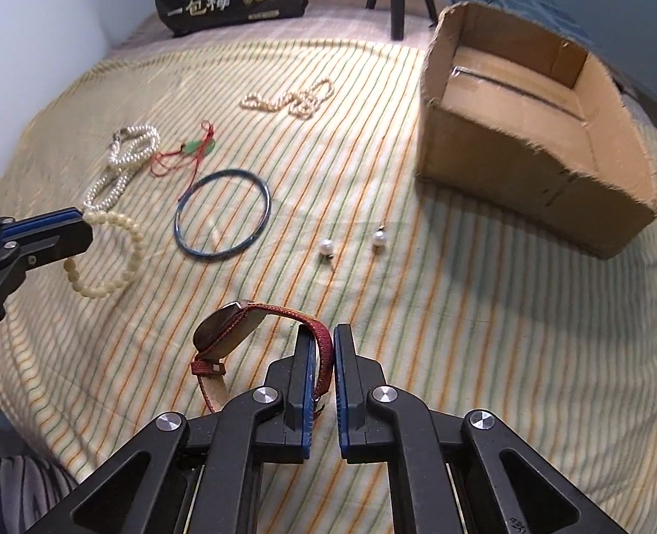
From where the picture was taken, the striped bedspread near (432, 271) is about 17 cm away.
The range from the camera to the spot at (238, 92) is 26 cm.
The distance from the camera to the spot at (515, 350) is 15 cm.
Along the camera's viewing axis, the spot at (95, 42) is 36 cm out.
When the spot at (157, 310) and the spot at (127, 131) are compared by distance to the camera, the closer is the spot at (157, 310).
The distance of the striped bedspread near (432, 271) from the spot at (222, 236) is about 13 cm.
